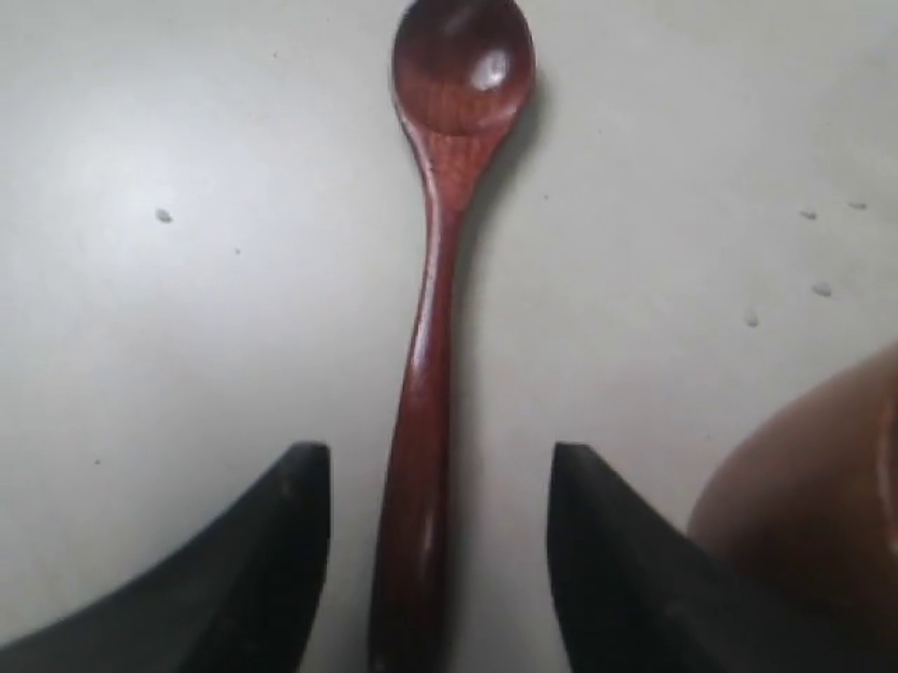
In the wrist camera image, the vertical offset of the spoon at (463,52) from the gripper's pointing line is 7.1 cm up.
The axial distance from the jaws to the spoon at (463,52) is 9.8 cm.
Laterally, the spoon at (463,52) lies away from the gripper tips by 0.6 cm right.
